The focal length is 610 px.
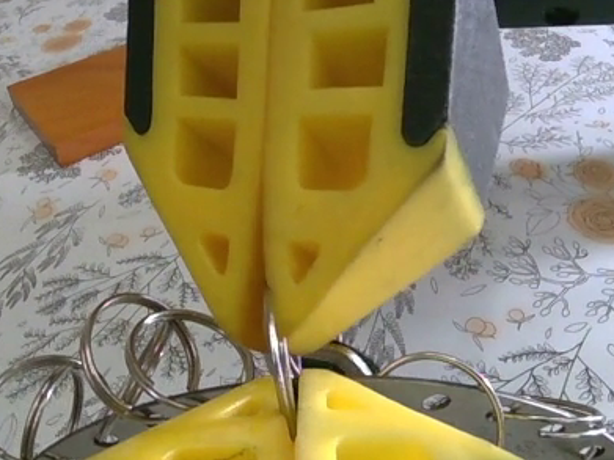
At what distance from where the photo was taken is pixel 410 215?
79 millimetres

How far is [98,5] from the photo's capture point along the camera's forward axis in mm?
643

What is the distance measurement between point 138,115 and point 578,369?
0.775ft

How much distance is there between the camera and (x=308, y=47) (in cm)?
8.0

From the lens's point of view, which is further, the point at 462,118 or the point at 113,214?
the point at 113,214

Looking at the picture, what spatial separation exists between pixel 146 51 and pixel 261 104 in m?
0.022

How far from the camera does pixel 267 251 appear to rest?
0.281ft

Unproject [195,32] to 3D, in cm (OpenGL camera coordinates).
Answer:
(-1.6, 2.9, -8.7)

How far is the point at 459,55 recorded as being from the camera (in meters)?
0.075

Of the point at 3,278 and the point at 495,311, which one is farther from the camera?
the point at 3,278

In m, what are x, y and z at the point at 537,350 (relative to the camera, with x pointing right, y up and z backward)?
(0.101, -0.052, -0.275)

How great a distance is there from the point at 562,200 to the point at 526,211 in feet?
0.076

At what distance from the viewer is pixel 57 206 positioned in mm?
378

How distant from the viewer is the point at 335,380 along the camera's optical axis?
8.9 cm

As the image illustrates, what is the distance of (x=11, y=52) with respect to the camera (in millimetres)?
564

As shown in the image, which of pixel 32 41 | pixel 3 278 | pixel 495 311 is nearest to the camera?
pixel 495 311

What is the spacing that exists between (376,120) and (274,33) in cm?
1.9
